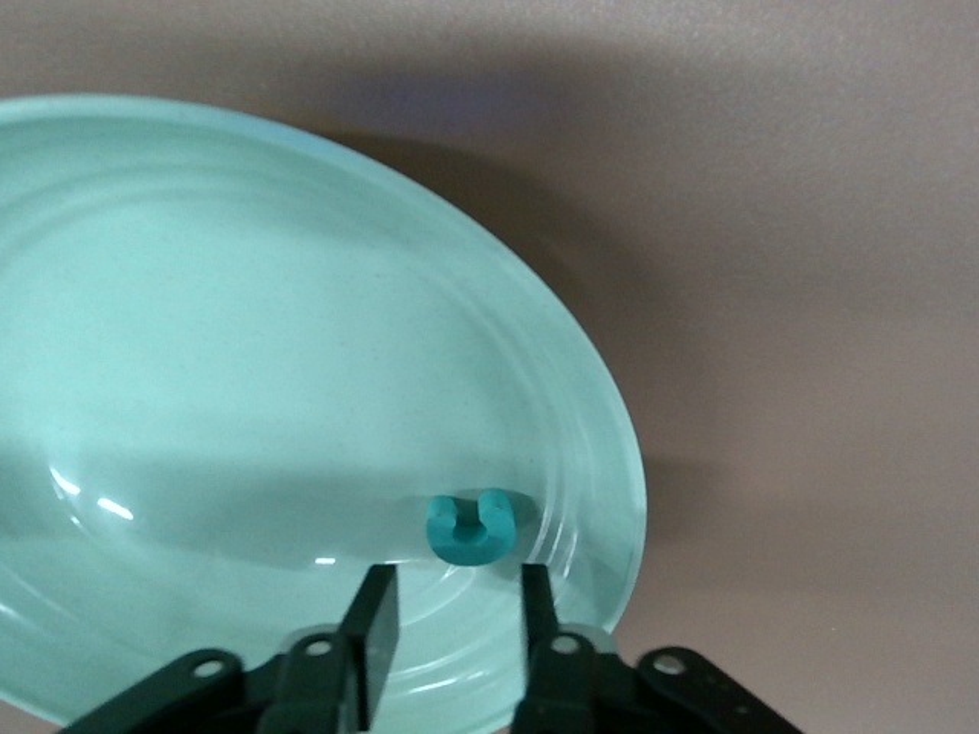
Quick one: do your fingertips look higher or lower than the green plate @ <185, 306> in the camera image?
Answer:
lower
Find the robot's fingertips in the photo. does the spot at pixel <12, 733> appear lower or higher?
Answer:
lower
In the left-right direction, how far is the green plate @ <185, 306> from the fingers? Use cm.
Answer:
6.0cm left
